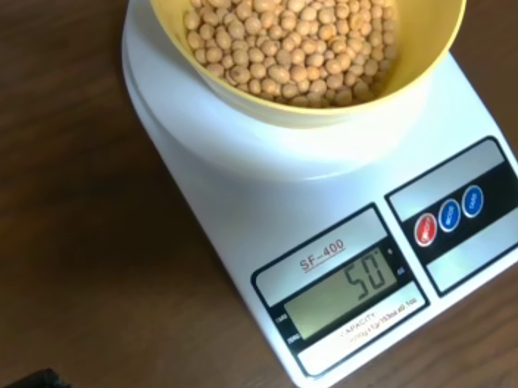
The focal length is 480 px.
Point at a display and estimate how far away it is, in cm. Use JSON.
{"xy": [359, 281], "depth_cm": 22.0}
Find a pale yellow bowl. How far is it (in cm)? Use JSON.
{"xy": [423, 0], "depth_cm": 20.1}
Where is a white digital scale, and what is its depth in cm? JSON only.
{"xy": [367, 215], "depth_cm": 22.3}
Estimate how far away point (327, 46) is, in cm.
20.5
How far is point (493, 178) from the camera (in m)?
0.24
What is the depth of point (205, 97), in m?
0.21
